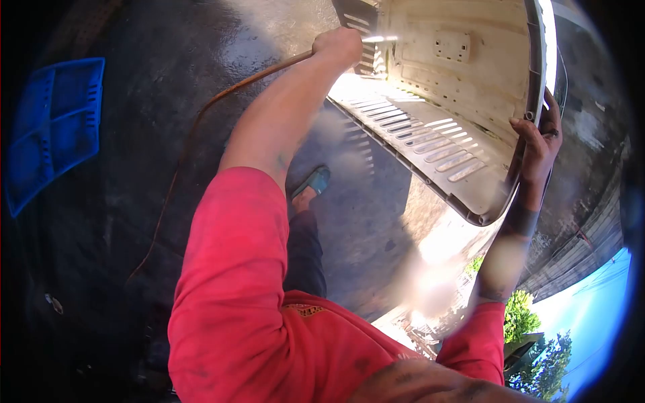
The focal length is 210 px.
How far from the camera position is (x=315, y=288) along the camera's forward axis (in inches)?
25.10

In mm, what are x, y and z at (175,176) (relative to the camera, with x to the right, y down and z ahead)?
(-673, -120, 789)

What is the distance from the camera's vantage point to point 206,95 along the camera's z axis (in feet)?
2.267

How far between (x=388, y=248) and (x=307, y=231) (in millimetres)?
1288

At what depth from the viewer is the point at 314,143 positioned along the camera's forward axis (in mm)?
1043

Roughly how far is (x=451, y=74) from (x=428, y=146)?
0.350 m

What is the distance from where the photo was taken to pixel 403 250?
1.975 meters

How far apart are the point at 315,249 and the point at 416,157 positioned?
498mm

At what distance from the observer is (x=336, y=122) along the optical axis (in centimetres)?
102.4

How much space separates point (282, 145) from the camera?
19.7 centimetres

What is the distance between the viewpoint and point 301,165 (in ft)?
3.509

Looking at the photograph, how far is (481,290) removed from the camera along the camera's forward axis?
0.249 m

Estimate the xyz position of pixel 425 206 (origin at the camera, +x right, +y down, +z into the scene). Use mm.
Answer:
(873, 32, 1575)

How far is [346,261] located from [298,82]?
5.163ft

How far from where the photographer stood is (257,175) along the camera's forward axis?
0.169 meters

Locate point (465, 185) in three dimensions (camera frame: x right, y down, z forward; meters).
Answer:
(0.290, -0.034, 0.342)

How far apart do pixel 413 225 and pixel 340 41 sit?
1744 millimetres

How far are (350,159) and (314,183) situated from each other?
0.783ft
